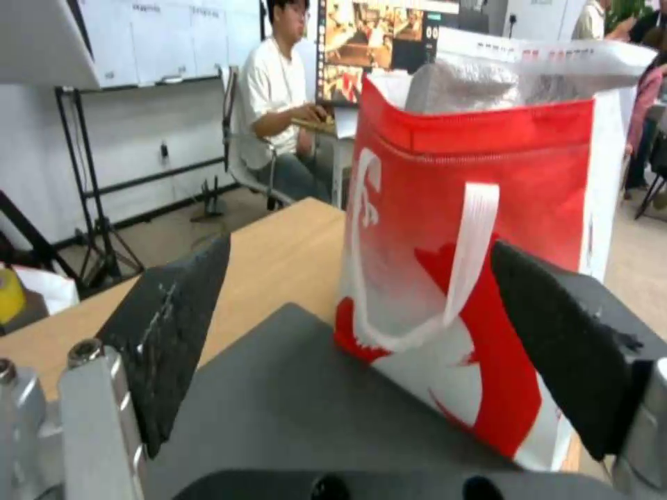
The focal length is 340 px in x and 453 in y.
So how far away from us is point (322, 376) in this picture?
Approx. 0.5 meters.
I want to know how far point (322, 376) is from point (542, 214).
Approx. 0.3 meters.
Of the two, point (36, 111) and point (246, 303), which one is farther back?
Point (36, 111).
